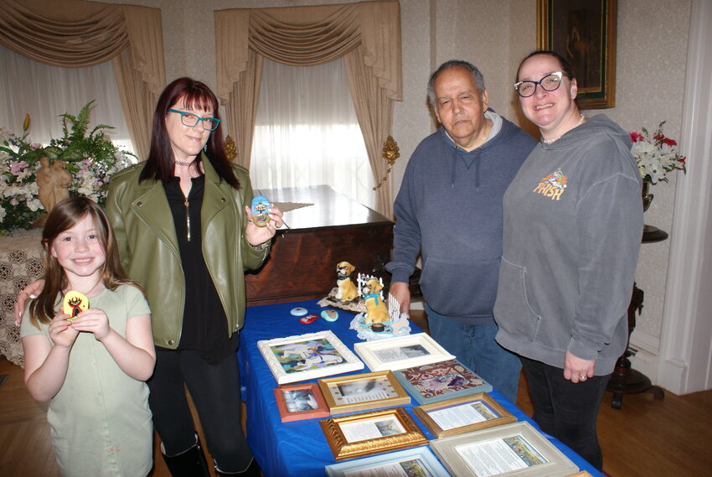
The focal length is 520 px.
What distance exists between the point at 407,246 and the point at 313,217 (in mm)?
943

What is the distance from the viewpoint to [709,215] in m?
3.05

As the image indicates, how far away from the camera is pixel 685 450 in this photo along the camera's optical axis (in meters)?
2.70

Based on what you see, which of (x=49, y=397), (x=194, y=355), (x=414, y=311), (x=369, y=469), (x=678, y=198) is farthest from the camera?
(x=414, y=311)

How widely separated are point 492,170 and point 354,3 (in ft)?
12.7

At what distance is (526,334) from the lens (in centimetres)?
168

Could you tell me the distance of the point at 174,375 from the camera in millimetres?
1903

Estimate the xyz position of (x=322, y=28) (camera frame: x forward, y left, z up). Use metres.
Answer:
(5.23, 0.33, 2.12)

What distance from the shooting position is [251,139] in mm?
5438

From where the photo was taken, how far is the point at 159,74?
5023mm

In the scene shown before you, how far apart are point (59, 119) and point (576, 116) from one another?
5.06m

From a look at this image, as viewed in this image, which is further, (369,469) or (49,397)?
(49,397)

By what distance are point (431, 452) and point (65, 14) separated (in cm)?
507

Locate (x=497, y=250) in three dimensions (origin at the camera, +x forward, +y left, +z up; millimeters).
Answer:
(1974, -542, -45)

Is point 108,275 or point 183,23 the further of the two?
point 183,23

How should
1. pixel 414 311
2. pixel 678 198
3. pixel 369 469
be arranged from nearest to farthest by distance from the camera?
pixel 369 469 < pixel 678 198 < pixel 414 311

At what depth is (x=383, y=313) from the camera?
2.15 m

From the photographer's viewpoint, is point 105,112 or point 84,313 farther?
point 105,112

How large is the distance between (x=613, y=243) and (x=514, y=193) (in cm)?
37

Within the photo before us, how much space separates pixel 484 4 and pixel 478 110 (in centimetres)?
344

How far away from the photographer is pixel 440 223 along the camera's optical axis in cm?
205

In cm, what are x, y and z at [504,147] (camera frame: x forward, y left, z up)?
(200, -58, 35)

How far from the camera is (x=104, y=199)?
10.6 ft
